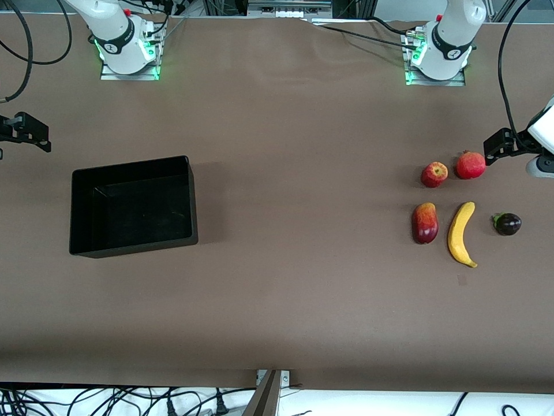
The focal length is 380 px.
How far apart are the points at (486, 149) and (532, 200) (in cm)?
60.1
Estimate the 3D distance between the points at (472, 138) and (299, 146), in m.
0.545
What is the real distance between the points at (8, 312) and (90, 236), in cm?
28.3
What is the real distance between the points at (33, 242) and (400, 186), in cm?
108.6
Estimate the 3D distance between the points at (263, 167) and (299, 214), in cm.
18.5
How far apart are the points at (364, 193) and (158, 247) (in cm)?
62.0
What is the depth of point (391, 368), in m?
0.974
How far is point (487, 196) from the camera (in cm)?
112.2
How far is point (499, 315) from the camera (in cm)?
101.4
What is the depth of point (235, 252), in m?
1.070
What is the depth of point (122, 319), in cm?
101.0
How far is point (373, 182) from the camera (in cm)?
114.1
